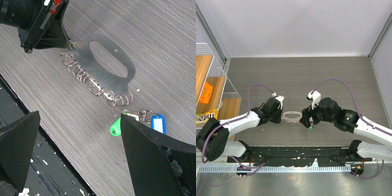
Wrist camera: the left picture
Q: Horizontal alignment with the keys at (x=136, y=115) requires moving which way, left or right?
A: Right, that's it.
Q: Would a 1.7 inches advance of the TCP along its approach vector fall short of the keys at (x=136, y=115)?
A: Yes
